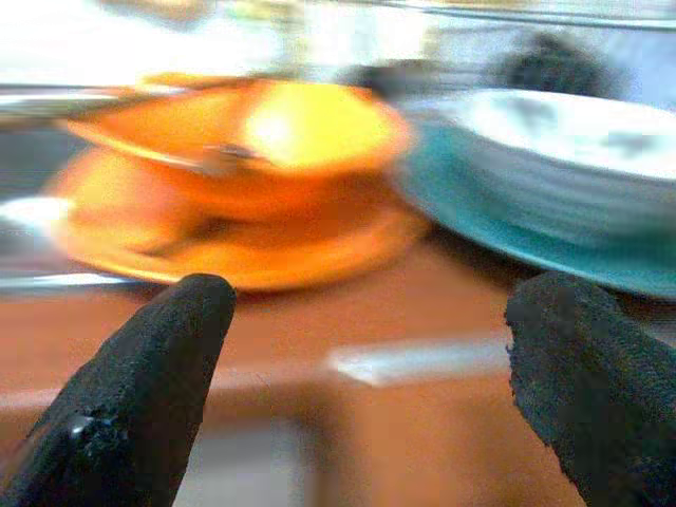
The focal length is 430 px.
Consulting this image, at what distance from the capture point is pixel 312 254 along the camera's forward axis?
22.6cm

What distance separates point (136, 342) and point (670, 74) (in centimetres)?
55.2

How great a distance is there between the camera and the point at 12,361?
0.577 ft

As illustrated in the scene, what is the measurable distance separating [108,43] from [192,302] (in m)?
0.659

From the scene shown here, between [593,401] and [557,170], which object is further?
[557,170]

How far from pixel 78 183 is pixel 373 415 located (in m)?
0.225

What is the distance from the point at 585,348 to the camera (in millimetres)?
72

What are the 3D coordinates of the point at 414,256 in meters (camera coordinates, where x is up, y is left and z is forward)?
(-0.005, -0.045, 0.249)

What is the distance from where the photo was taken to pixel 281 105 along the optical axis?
13.07 inches

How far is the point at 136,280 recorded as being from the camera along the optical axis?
0.220 metres

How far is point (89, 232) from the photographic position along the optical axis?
8.76 inches

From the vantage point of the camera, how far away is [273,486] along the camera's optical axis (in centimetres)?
25.6

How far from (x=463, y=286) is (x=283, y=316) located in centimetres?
9.7

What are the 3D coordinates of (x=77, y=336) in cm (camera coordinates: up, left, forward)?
(-3.9, 11.5, 18.8)

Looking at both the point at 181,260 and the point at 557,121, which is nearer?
the point at 181,260

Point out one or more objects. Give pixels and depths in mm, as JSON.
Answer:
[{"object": "orange plate", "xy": [222, 249], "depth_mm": 231}]

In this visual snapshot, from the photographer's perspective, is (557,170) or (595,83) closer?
(557,170)

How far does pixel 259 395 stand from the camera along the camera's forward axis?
17.7 centimetres
